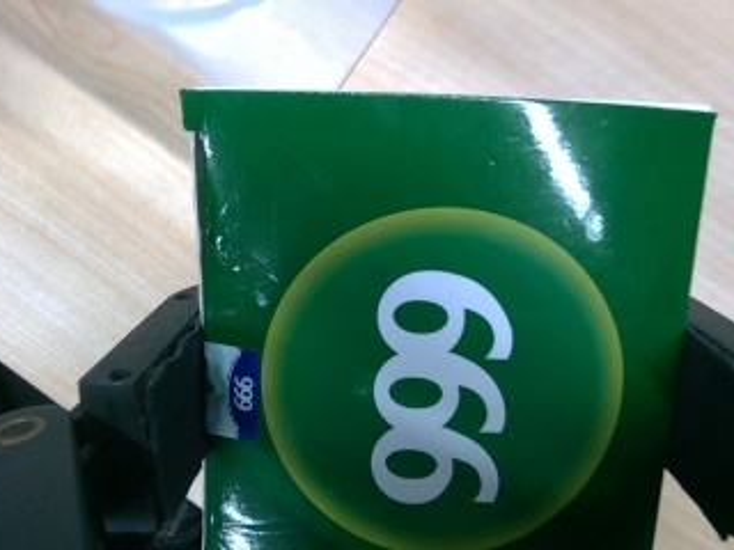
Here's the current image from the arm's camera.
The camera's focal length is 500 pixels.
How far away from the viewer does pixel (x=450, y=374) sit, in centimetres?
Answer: About 7.6 centimetres
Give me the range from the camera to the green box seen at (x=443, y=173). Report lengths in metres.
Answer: About 0.071 metres
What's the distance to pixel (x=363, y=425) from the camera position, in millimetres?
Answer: About 78 millimetres
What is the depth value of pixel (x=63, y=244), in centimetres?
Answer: About 20.1 centimetres
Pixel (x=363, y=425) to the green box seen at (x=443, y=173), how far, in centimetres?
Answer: About 4.0 centimetres
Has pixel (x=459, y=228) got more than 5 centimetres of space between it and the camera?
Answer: Yes
